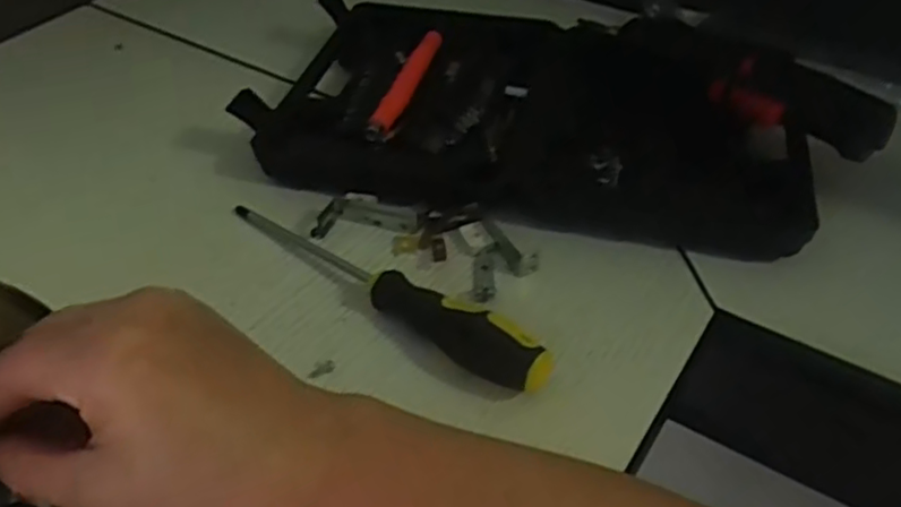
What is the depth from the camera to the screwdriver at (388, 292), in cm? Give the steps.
Edge pixels: (233, 210), (552, 370)
Real size parallel to the image plane ≈ 19.1 cm
Apparent size = √((552 - 233)² + (370 - 210)²) = 357 px
Focal length ≈ 770 px
Depth = focal length · real size / apparent size = 770 · 19.1 / 357 = 41.2 cm
